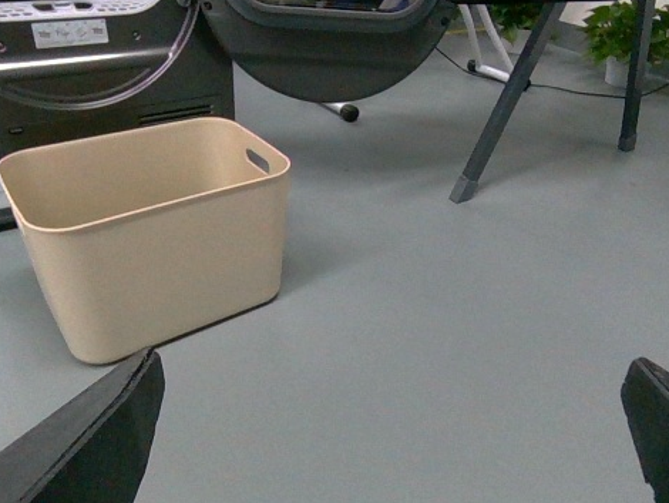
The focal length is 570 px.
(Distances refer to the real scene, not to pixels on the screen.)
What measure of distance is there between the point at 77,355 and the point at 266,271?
30.5 centimetres

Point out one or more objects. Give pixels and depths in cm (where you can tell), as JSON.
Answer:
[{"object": "clothes hanger", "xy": [501, 103]}, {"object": "slot handle", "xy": [259, 160], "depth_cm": 100.7}]

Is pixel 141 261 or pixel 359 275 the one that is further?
pixel 359 275

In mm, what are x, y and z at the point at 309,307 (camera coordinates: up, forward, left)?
(-96, 981, 43)

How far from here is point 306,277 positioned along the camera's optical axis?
105.7cm

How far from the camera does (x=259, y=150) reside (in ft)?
3.09

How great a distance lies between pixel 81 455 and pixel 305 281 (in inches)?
38.20

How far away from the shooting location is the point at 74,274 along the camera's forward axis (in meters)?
0.73

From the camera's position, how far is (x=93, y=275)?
73.5 cm

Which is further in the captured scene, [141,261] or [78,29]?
[78,29]

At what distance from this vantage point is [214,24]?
1082mm

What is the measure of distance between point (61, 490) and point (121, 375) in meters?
0.02

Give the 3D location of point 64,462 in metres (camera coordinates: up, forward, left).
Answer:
(-0.026, 0.070, 0.034)

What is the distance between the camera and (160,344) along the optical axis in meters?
0.87

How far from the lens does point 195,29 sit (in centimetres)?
108.0

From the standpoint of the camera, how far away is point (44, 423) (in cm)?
7.6

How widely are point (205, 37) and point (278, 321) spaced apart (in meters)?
0.57

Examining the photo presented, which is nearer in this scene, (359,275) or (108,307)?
(108,307)
